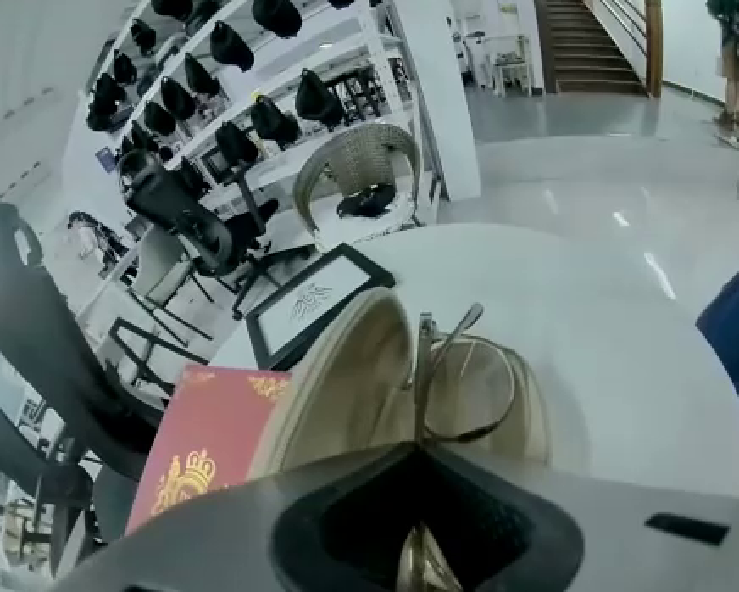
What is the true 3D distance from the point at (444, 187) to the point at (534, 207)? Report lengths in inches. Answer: Best guess: 24.0 inches.
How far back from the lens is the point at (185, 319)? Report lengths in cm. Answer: It's about 218.3 centimetres away.
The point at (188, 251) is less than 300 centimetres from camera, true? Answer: Yep.
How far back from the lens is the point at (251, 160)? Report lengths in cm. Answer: It's 130.1 centimetres away.
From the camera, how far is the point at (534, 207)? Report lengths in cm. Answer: 131.1 centimetres, roughly.
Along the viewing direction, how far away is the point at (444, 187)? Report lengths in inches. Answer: 64.6 inches.
